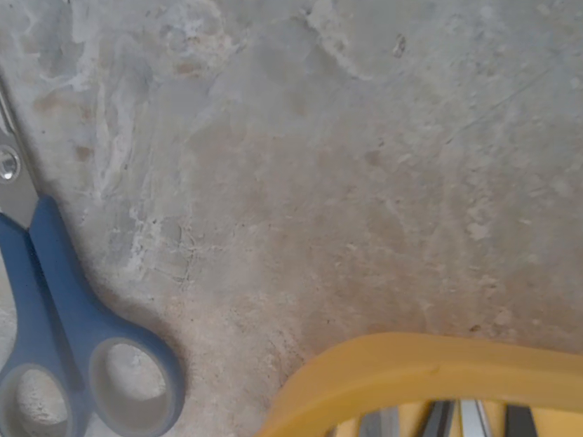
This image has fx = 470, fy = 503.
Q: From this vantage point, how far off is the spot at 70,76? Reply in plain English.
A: Around 0.146 m.
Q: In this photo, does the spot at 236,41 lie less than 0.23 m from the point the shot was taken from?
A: Yes.
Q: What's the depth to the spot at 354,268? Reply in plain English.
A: 0.146 m.
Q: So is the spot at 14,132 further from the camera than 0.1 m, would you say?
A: Yes.
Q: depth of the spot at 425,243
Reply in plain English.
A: Around 0.145 m.
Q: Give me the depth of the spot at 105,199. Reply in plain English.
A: About 0.149 m from the camera.
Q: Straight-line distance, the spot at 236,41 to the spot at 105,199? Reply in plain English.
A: Best guess: 0.061 m.
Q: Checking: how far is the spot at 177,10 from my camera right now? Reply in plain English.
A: Roughly 0.144 m from the viewpoint.
